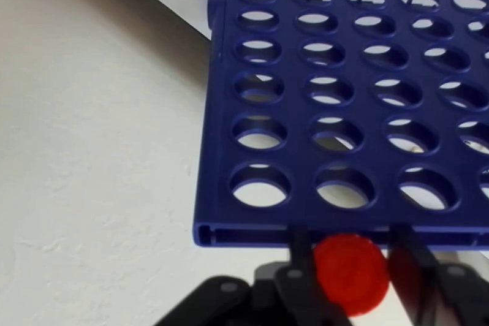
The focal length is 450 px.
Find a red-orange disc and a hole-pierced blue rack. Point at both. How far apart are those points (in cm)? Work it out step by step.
Red-orange disc: pixel (350, 262), depth ≈ 15.9 cm
Hole-pierced blue rack: pixel (435, 109), depth ≈ 21.5 cm
Gap in the image plane ≈ 8.2 cm
Depth gap = 21.5 - 15.9 = 5.6 cm
Straight-line distance = sqrt(gap in the image plane^2 + depth gap^2) = sqrt(8.2^2 + 5.6^2) = 9.9 cm
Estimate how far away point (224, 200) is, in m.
0.176
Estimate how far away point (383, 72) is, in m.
0.231
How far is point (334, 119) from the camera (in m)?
0.209
